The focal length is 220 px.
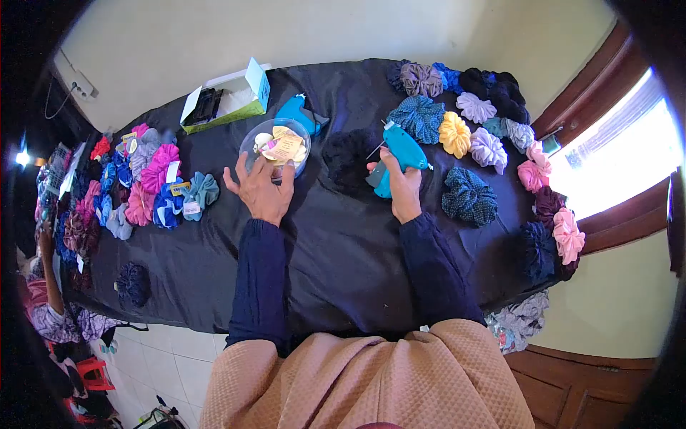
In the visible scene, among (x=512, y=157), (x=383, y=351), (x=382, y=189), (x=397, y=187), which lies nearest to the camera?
(x=383, y=351)

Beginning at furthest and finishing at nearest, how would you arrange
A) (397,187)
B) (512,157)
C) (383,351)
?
1. (512,157)
2. (397,187)
3. (383,351)

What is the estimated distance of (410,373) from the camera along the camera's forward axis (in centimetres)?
22.0

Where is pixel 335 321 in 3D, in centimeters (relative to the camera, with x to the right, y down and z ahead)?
(-2.5, 18.5, 37.6)

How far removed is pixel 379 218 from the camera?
1.371 ft

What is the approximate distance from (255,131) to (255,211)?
177 millimetres

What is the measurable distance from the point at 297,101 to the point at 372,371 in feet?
1.855

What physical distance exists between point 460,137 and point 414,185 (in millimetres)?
210

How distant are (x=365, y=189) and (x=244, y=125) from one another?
0.354 meters

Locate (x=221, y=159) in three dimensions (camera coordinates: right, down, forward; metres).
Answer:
(-0.317, -0.154, 0.467)

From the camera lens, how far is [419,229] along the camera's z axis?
0.356 meters

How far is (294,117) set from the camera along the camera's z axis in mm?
451

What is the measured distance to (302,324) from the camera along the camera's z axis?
0.371 metres

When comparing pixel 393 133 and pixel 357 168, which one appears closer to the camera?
pixel 393 133

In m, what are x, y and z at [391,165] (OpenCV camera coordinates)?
(0.072, -0.095, 0.364)

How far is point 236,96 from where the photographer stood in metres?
0.477

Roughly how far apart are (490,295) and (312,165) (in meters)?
0.483

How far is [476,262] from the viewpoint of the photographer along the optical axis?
40.6 cm

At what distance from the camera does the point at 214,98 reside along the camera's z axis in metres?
0.445

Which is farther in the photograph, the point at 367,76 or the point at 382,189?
the point at 367,76

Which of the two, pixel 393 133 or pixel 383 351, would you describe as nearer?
pixel 383 351

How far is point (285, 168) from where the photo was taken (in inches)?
14.36

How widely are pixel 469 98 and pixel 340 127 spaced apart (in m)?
0.393
